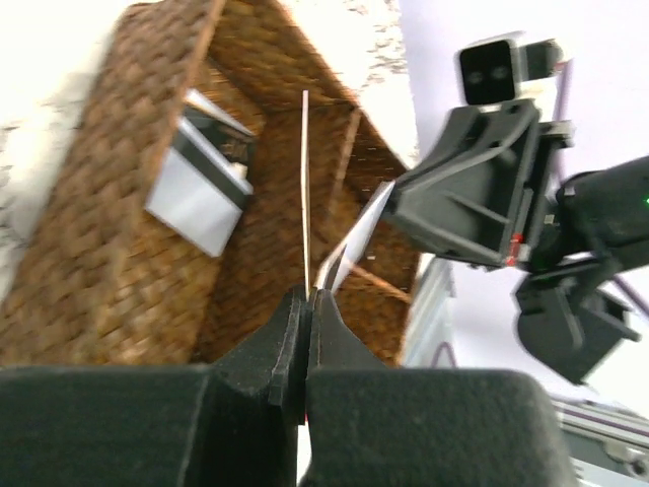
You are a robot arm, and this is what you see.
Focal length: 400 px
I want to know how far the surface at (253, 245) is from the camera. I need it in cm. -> 25.1
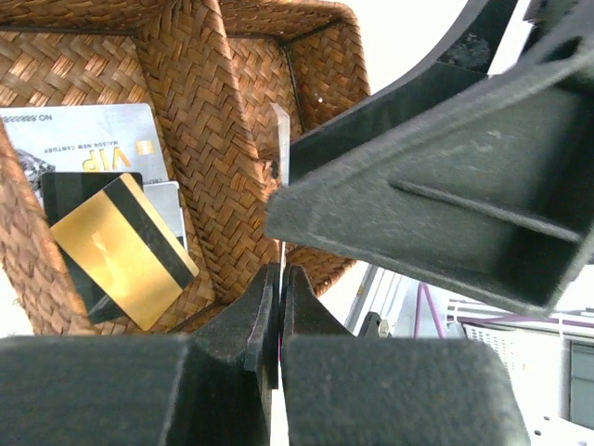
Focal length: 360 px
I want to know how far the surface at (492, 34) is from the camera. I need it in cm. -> 13.6
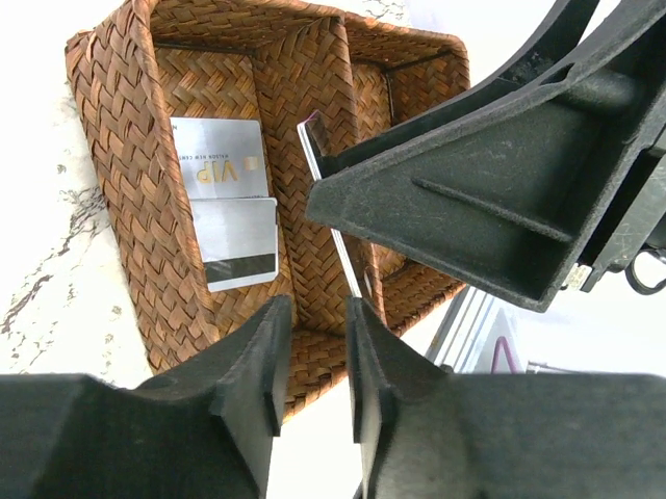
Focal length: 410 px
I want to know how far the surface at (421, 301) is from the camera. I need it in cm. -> 30.2
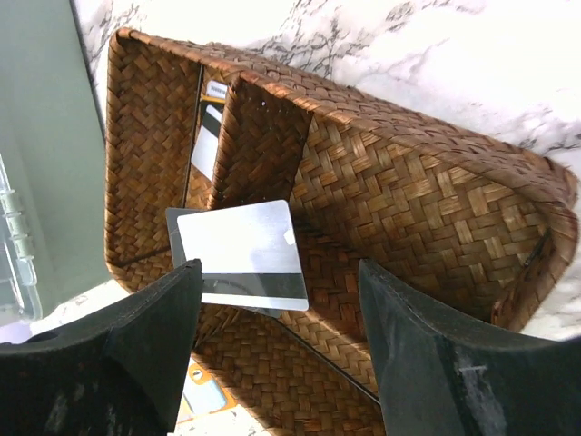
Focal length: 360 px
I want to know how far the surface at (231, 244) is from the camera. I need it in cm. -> 18.9
